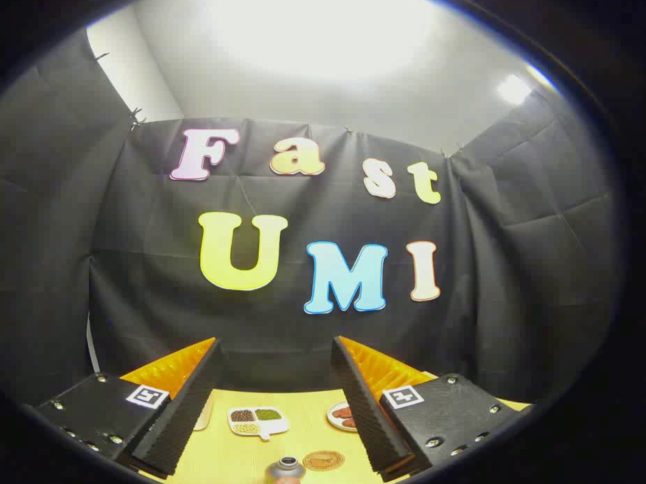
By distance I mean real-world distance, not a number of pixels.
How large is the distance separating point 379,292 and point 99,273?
1047 mm

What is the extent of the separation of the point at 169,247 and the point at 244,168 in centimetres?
43.9

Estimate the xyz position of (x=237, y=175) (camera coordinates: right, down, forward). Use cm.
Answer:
(-31.1, -29.1, 78.8)

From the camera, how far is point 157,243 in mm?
621

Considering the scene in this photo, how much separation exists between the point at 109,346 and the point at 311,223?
3.068 ft

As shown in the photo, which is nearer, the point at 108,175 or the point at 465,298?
the point at 108,175

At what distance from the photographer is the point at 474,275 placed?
3.173ft

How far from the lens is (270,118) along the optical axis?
1181 mm

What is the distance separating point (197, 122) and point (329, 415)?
1.384 metres

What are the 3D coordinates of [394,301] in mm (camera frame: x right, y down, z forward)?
(289, 262, 849)

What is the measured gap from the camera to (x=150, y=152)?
0.689 metres

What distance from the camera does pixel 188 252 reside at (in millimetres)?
653

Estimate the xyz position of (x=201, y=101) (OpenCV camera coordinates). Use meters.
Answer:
(-0.719, -1.079, 1.064)

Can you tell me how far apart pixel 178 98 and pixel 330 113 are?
3.296ft

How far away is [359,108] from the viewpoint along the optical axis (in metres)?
1.262

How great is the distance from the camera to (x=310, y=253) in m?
0.784

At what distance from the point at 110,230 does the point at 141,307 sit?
0.348m

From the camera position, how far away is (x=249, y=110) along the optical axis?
3.912 feet

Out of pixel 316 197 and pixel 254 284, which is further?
pixel 316 197

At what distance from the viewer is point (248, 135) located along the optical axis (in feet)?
2.823
